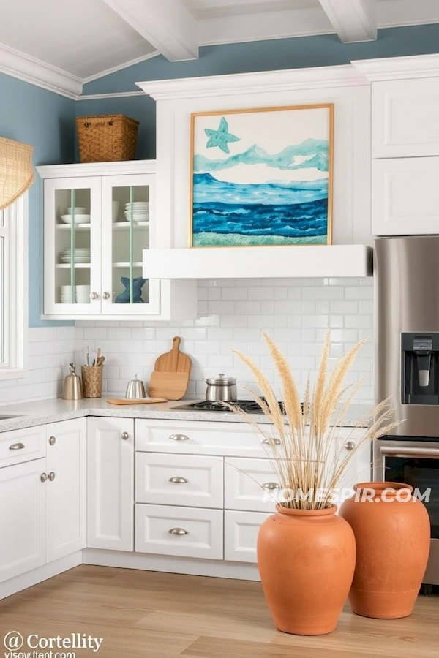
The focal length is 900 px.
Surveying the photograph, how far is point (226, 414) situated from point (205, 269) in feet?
2.59

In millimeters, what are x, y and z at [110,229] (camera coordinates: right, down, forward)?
(-623, -568, 5180)

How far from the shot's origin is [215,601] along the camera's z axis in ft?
13.9

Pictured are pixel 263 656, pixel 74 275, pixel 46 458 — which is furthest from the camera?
pixel 74 275

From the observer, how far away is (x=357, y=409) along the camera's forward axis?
15.6ft

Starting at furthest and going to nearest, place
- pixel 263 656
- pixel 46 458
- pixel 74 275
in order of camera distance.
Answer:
pixel 74 275
pixel 46 458
pixel 263 656

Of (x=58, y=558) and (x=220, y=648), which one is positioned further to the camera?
(x=58, y=558)

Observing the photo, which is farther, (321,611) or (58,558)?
(58,558)

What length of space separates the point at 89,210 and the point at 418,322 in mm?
2063

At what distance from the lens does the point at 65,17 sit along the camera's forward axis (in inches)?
187

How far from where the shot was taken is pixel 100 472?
4.80 m

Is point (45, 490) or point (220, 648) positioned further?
point (45, 490)

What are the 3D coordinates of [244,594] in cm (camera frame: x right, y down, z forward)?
(12, 128, 435)

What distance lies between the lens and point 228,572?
4.64 metres

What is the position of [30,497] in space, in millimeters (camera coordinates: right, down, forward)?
(-910, 812, 4348)

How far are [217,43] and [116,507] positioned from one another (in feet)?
8.81

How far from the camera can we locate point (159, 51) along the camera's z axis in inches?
209

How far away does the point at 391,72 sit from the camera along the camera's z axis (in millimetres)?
4363

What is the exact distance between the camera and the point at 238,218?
4785 millimetres

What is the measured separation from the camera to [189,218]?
4891 mm

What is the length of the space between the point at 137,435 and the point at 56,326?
1.08 metres

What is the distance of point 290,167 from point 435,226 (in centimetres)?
84

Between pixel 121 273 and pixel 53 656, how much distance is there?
2.32 metres
